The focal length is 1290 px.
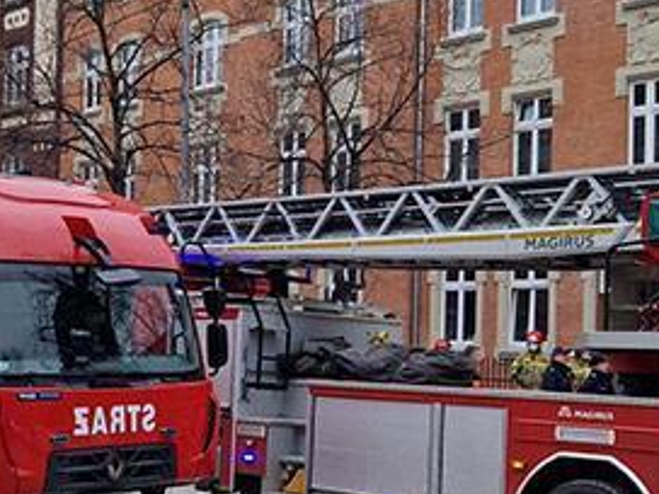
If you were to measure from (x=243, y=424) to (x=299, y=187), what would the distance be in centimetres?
1613

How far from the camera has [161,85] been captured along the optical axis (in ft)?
109

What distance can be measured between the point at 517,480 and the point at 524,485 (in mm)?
69

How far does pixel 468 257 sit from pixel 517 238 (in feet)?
1.58

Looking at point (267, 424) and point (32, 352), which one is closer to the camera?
point (32, 352)

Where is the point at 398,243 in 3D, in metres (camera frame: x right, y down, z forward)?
(0.57, -0.03, 10.80)

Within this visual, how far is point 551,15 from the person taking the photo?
25145 millimetres

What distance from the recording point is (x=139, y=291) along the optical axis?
357 inches

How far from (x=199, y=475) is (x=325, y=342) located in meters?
3.25

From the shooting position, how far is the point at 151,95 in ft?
79.2

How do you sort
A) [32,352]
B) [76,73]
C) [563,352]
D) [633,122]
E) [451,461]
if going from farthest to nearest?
[76,73], [633,122], [563,352], [451,461], [32,352]

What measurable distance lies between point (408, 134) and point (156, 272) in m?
17.5

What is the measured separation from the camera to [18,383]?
26.2 feet

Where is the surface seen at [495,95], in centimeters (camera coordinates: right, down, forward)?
(327, -300, 2609)

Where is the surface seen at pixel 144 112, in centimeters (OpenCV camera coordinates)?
(-469, -339, 3249)

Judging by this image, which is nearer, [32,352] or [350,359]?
[32,352]

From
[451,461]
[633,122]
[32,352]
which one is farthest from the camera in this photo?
[633,122]

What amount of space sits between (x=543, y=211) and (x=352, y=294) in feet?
16.9

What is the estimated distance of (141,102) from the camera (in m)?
32.7

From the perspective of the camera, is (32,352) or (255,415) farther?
(255,415)

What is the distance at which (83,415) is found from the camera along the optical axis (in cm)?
822

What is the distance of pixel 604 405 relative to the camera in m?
8.94

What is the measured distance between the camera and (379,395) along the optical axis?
1055 centimetres
